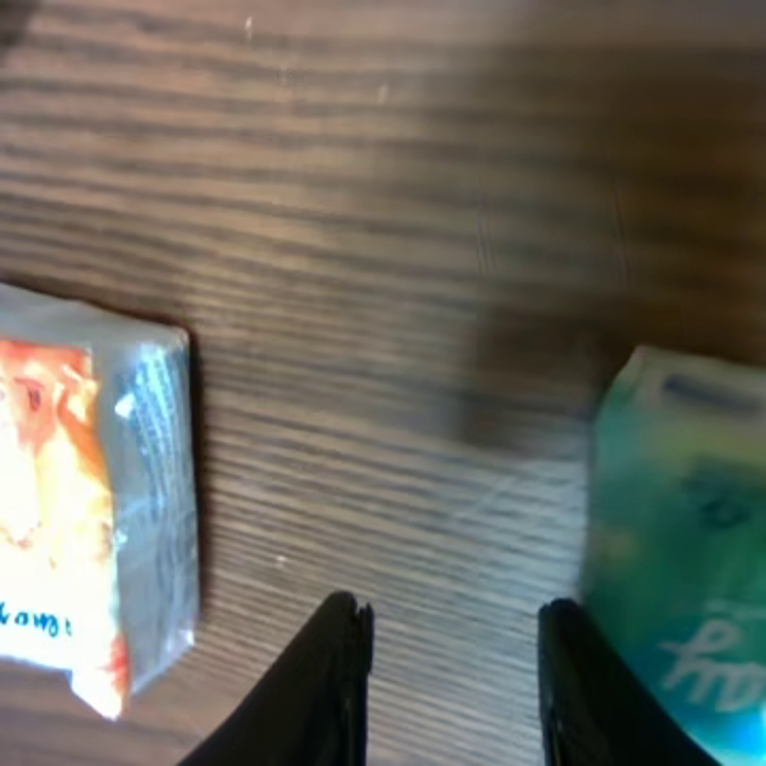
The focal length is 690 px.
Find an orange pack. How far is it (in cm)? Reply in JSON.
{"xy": [39, 426], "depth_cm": 11.1}
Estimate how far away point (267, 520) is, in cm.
13.8
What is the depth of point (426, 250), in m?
0.106
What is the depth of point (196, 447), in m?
0.138
